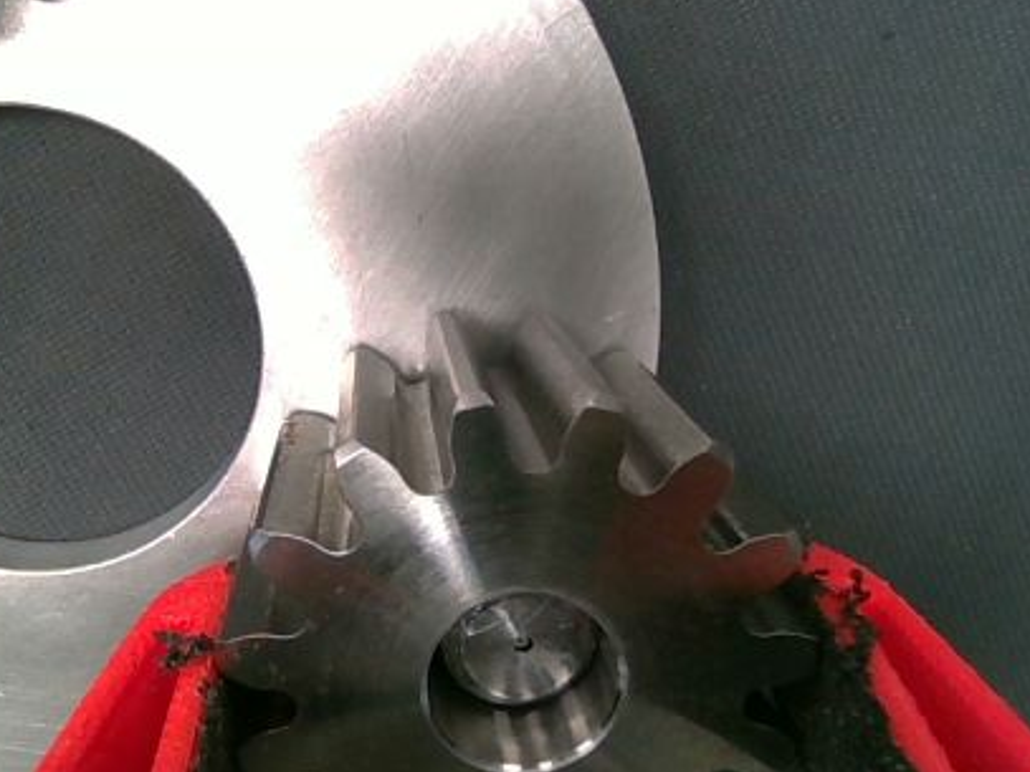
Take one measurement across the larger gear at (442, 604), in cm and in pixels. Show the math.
Actual span: about 4.2 cm
Endpoints: (249, 542), (745, 703)
Apparent span = sqrt((745 - 249)^2 + (703 - 542)^2) = 521 px
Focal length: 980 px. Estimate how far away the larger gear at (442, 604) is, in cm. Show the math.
Depth = focal length * actual span / apparent span = 980 * 4.2 / 521 = 7.9 cm
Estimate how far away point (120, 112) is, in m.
0.098
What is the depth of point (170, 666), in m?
0.078
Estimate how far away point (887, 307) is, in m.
0.117
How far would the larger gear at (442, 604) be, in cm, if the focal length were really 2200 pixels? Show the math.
Depth = focal length * actual span / apparent span = 2200 * 4.2 / 521 = 17.7 cm
